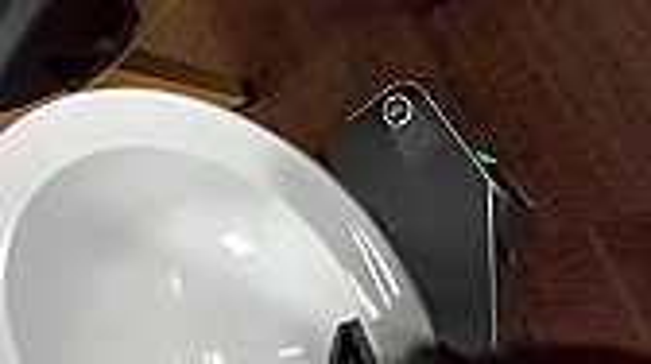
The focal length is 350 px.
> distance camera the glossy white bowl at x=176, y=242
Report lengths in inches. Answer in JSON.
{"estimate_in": 6.5}
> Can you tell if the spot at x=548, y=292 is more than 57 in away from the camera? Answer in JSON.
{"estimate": false}
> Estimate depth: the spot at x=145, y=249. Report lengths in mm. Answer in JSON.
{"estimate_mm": 163}
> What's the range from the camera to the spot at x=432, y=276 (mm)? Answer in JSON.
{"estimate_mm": 576}
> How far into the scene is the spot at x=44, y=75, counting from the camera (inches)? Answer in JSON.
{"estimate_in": 14.1}
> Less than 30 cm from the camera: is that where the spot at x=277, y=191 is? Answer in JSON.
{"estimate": true}
